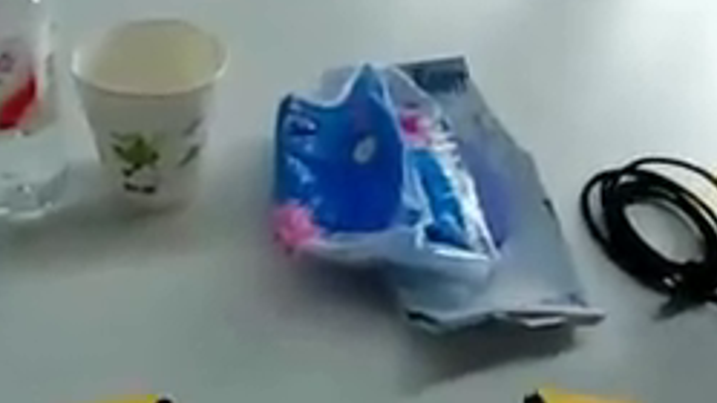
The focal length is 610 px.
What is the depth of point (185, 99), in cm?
26.2
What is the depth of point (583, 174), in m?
0.394
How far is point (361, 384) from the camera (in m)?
0.249
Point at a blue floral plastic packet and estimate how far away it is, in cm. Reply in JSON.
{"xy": [372, 182], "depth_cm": 30.8}
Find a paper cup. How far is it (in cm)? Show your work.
Pixel: (148, 76)
Endpoints: (149, 21), (149, 205)
Apparent size = 205 - 21 = 184 px
Actual size ~ 9.3 cm
Distance = focal length * actual size / apparent size = 610 * 9.3 / 184 = 30.8 cm
